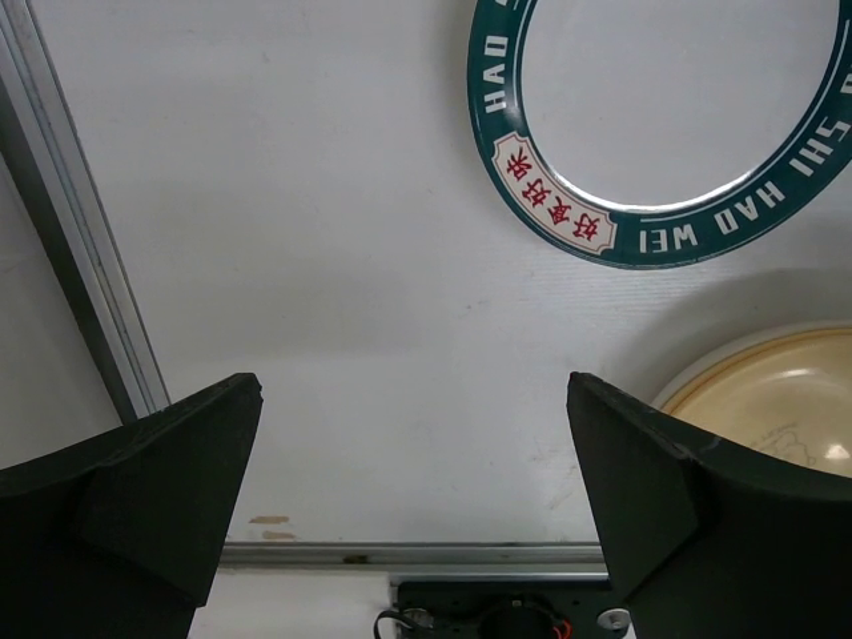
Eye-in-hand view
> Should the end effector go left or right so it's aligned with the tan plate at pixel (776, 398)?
Right
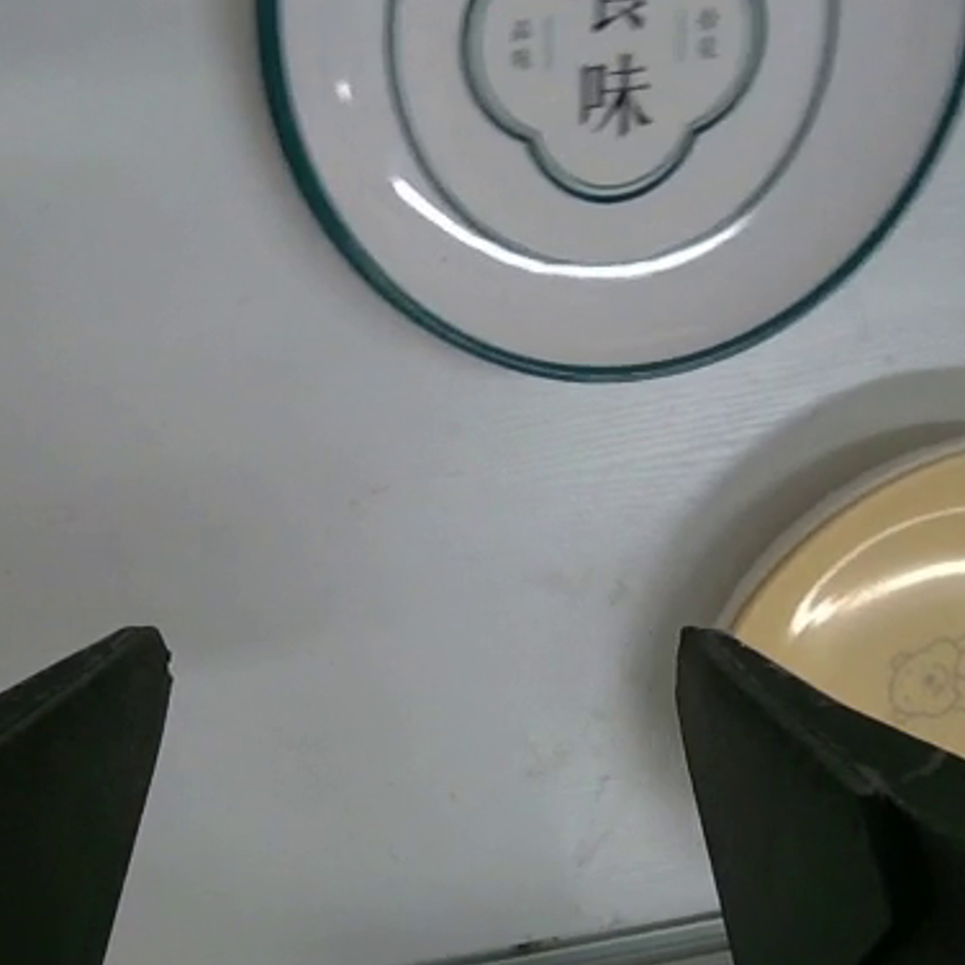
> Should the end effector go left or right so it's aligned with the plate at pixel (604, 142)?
Right
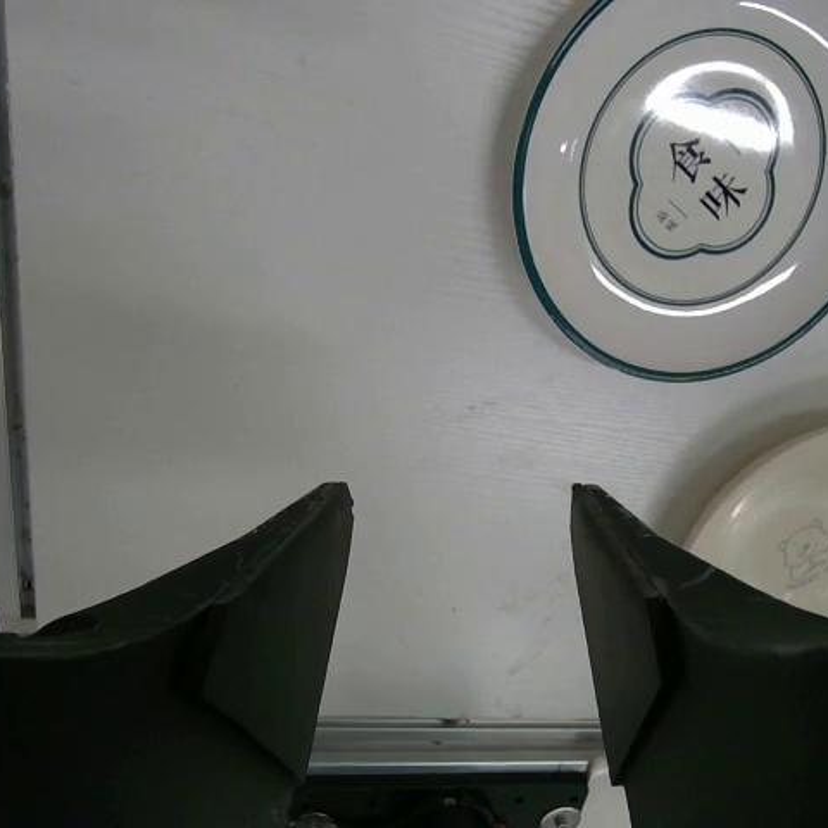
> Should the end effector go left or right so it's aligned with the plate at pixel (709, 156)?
Right
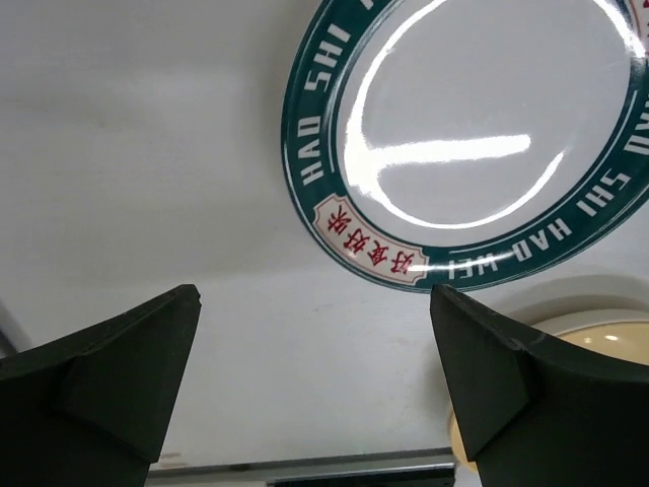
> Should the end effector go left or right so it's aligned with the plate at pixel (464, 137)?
Right
